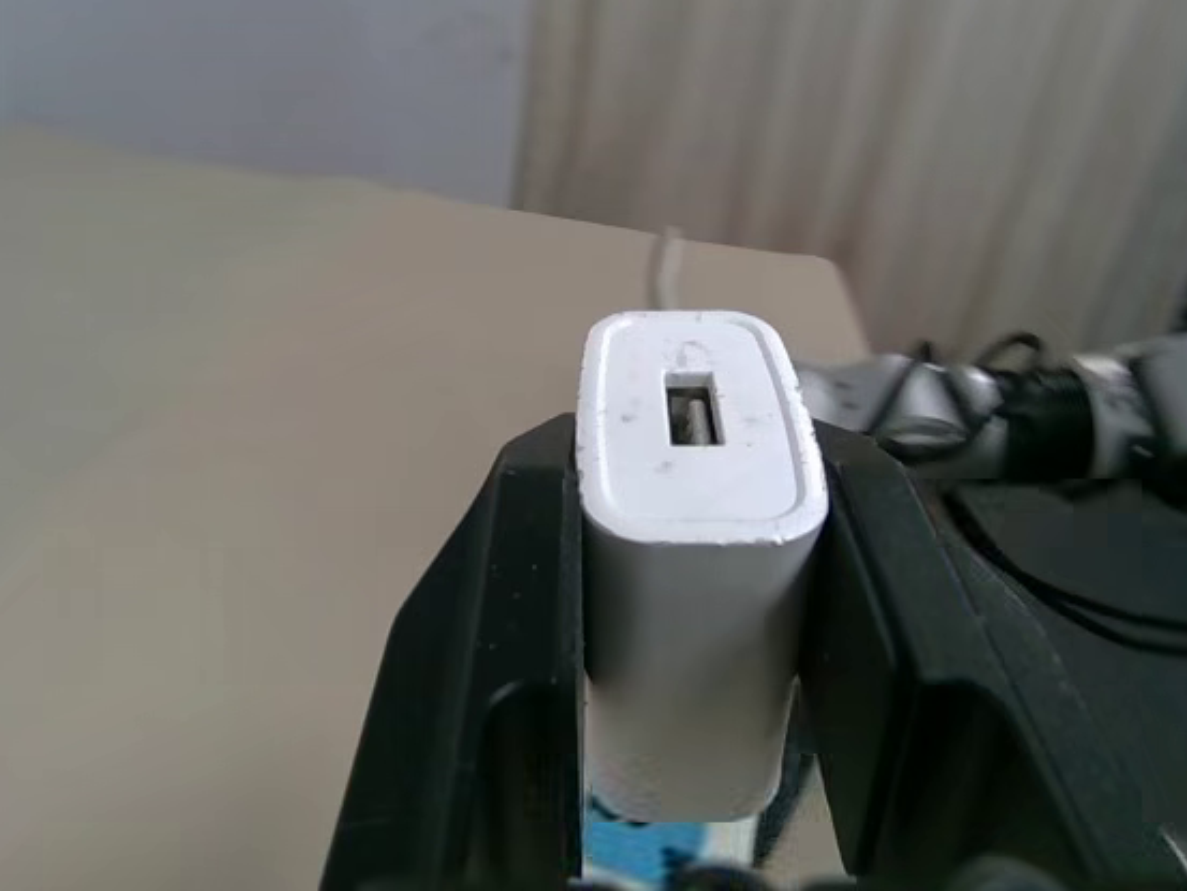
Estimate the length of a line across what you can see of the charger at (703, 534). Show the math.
Real size: about 5.8 cm
Edge pixels: (697, 311), (712, 822)
Size in the image = sqrt((712 - 697)^2 + (822 - 311)^2) = 511 px
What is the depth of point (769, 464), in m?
0.076
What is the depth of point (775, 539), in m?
0.070
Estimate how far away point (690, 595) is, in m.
0.073
